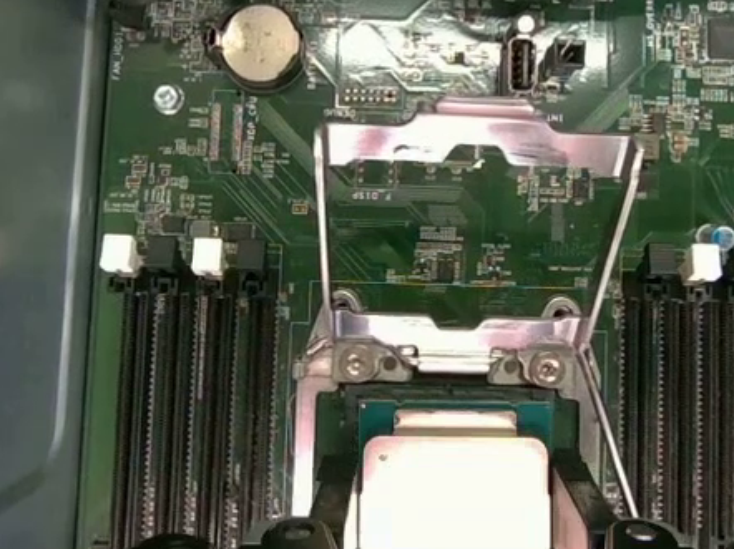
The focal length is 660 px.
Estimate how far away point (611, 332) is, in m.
0.166
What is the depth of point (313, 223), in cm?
16.7
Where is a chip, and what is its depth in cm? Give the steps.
Location: (726, 32)
Endpoints: (728, 17), (728, 60)
Size in pixels = 60 - 17 = 43 px
True size ≈ 1.2 cm
Distance from the camera = focal length × true size / size in pixels = 660 × 1.2 / 43 = 18.4 cm
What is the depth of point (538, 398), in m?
0.155
